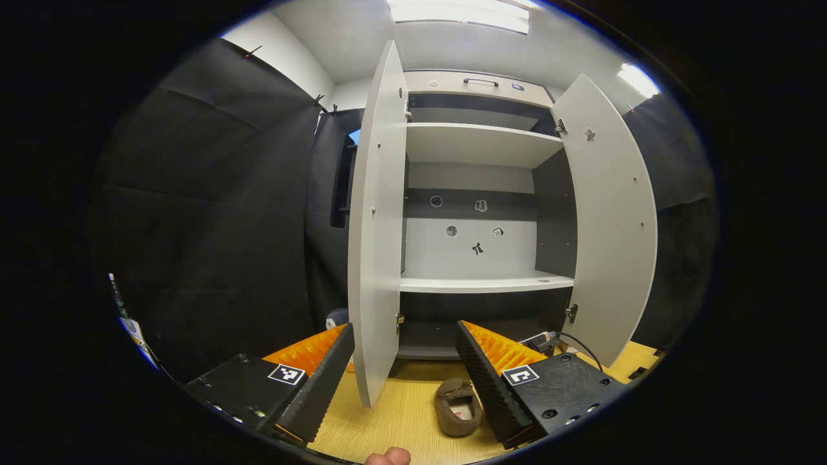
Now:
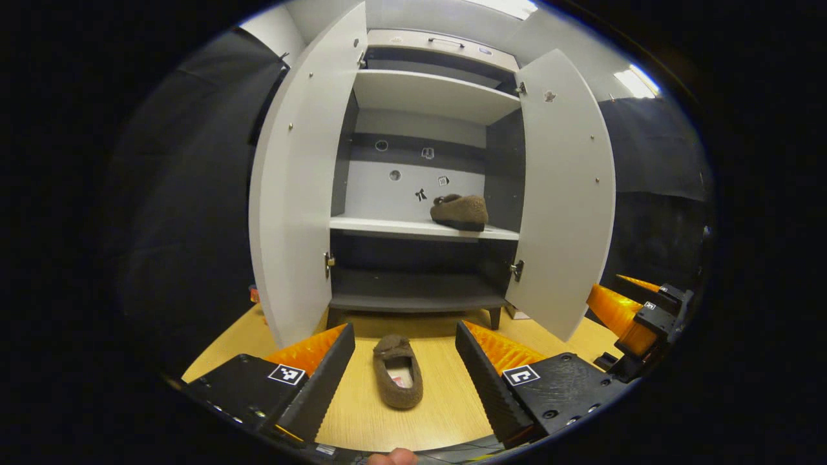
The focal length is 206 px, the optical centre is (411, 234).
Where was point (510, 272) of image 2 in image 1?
[565, 315]
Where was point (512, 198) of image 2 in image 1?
[565, 245]
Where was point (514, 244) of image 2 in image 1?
[569, 290]
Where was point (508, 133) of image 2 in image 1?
[554, 177]
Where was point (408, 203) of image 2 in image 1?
[466, 259]
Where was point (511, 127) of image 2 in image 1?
[556, 170]
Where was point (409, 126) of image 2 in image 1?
[459, 178]
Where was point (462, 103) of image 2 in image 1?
[508, 152]
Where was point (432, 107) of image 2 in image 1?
[479, 157]
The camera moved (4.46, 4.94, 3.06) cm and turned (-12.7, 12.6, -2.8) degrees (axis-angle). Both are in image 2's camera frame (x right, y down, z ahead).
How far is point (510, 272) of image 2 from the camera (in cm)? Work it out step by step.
Same point in image 1: (565, 315)
Lens distortion: too large to triangulate
Depth by eye: about 47.4 cm
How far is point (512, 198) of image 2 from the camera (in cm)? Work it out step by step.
Same point in image 1: (565, 245)
Lens distortion: too large to triangulate
Depth by eye: about 49.5 cm
